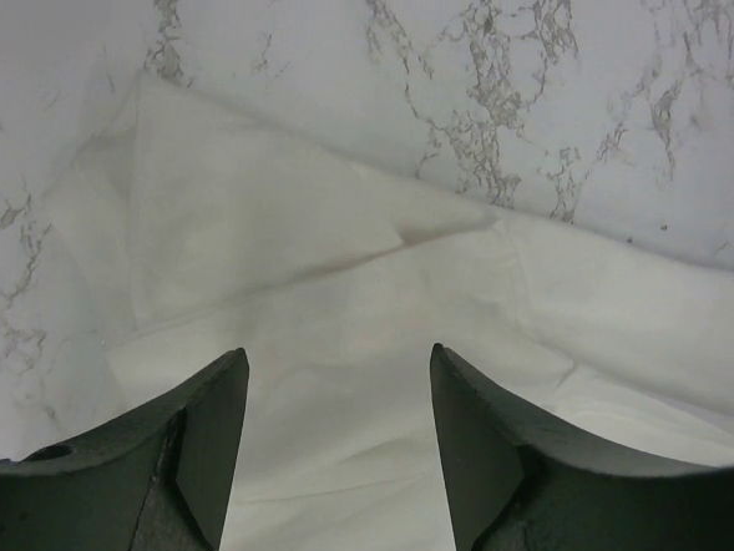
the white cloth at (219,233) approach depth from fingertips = 77 millimetres
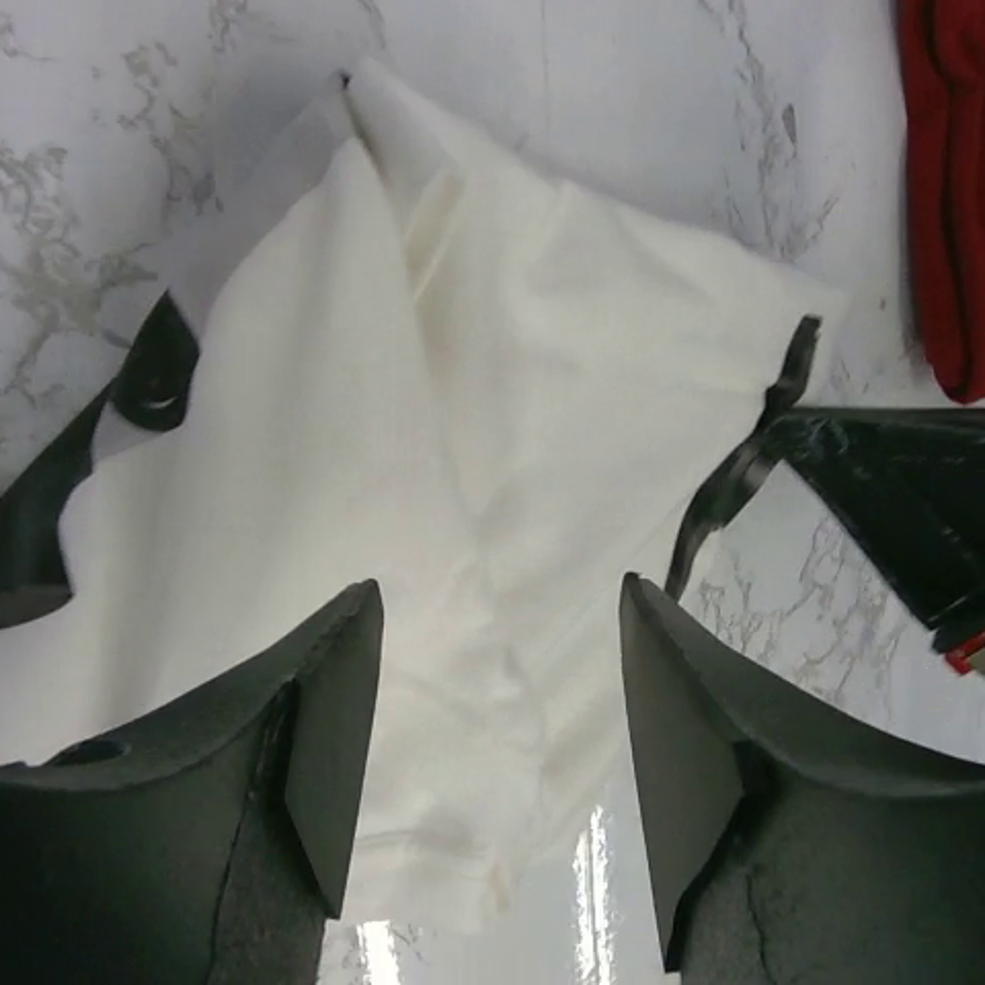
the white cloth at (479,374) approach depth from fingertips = 116 millimetres
